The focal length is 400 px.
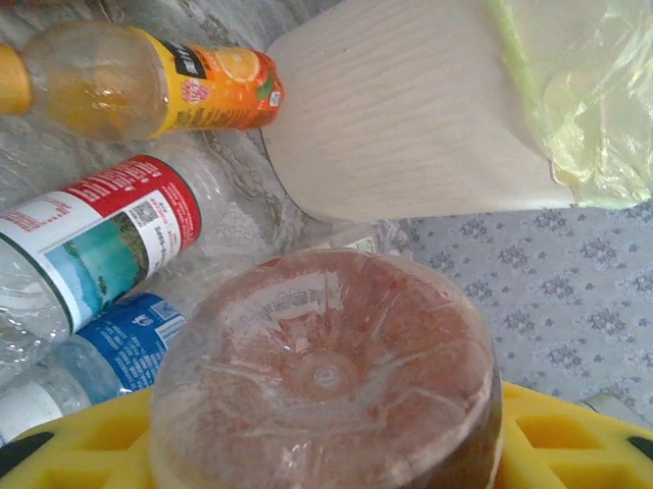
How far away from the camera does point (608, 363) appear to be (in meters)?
0.630

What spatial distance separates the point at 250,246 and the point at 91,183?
0.174m

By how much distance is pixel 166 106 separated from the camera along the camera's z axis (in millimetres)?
231

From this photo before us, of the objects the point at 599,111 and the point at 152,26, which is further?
the point at 152,26

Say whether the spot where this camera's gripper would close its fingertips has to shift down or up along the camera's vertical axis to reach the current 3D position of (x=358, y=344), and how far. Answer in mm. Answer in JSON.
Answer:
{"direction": "up", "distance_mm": 18}

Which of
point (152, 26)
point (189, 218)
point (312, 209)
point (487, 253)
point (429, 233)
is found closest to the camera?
point (189, 218)

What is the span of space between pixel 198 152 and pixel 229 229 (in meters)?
0.068

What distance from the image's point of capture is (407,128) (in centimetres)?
31.6

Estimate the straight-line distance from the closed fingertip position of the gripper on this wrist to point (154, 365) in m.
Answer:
0.143

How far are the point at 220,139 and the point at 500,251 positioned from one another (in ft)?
1.863

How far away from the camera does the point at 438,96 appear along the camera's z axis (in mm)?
293

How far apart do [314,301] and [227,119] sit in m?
0.245

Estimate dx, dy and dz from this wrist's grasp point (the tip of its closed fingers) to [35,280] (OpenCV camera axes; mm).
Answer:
(-122, -21, 68)

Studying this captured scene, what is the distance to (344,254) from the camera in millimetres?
84

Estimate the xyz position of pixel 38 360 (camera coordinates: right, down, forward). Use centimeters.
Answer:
(-13.6, 5.3, 18.3)

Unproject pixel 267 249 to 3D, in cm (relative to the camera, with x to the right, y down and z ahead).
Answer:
(-6.1, 0.4, 38.2)

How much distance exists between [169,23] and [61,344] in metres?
0.248

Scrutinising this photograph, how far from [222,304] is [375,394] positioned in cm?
3.3

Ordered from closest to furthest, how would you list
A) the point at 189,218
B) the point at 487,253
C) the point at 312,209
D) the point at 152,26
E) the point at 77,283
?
the point at 77,283
the point at 189,218
the point at 152,26
the point at 312,209
the point at 487,253

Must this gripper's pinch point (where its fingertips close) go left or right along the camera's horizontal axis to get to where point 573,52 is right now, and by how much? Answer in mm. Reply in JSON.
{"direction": "right", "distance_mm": 140}

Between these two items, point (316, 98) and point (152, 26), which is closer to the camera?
point (152, 26)

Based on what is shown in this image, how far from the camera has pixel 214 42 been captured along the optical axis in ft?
1.137

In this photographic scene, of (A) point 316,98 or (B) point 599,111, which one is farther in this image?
(A) point 316,98

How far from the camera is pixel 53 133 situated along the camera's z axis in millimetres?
229

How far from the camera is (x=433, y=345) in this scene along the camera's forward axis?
0.064 m

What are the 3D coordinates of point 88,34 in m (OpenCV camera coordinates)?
(-0.123, -0.107, 0.201)

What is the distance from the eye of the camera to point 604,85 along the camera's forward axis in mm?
234
